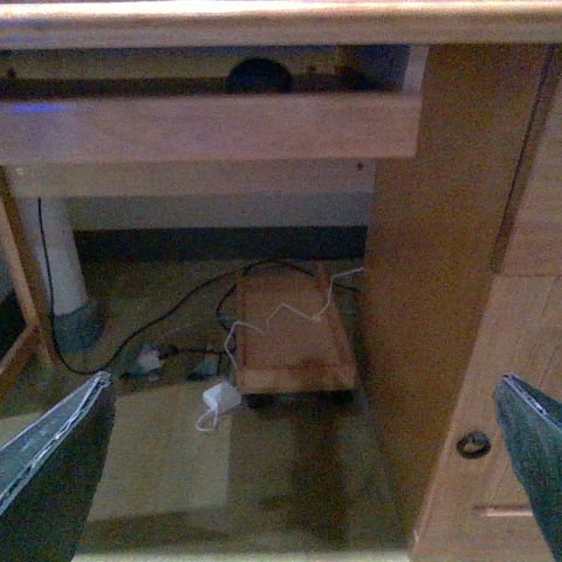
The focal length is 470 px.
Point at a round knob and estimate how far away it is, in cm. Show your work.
Location: (472, 443)
Opposite edges: (460, 454), (487, 437)
Span in the image = sqrt((487 - 460)**2 + (454 - 437)**2) = 32 px
Actual span ~ 3.9 cm
Depth = focal length * actual span / span in the image = 470 * 3.9 / 32 = 57.3 cm
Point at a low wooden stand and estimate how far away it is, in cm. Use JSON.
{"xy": [292, 335], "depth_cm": 108.7}
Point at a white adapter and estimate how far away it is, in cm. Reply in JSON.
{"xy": [223, 397], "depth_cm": 96.8}
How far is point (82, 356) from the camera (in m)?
1.119
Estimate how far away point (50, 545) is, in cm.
7.7
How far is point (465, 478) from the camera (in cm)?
62.8
